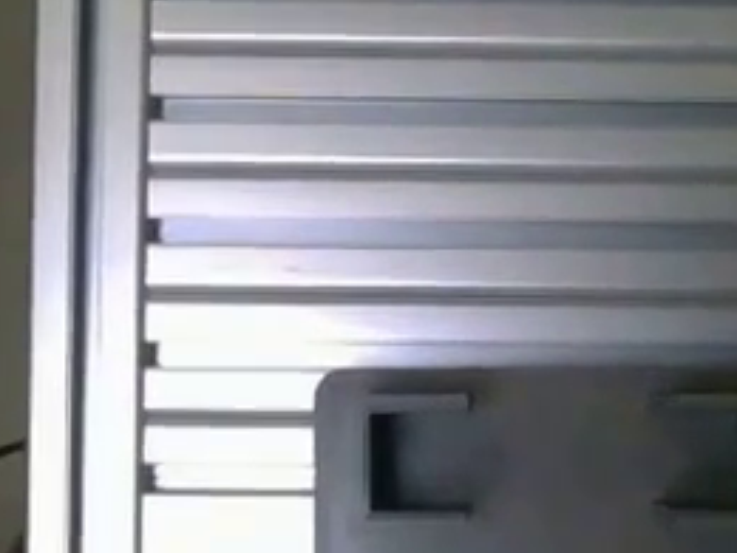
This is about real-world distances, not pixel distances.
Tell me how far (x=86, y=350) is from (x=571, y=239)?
0.162 metres

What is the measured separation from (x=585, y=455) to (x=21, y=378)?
95.9 cm

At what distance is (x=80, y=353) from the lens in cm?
37.0

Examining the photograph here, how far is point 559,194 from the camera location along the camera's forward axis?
36.6cm

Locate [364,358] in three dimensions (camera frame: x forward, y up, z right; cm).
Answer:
(36.2, -2.7, -0.1)

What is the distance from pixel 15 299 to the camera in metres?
1.210

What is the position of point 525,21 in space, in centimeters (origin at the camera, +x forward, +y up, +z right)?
(37.4, 8.2, 5.2)

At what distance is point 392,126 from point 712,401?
0.136 m

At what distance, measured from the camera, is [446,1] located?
377 mm

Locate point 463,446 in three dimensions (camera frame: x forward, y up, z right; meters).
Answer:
(0.350, -0.054, 0.030)

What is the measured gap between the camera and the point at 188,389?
364mm

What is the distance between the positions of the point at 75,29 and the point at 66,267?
0.078 meters

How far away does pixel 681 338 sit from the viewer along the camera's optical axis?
1.173ft

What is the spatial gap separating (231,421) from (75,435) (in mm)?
51

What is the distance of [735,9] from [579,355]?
12.4 cm

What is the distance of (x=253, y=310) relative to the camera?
36.6cm

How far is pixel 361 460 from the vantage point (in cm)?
31.4

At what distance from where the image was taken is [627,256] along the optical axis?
362 millimetres
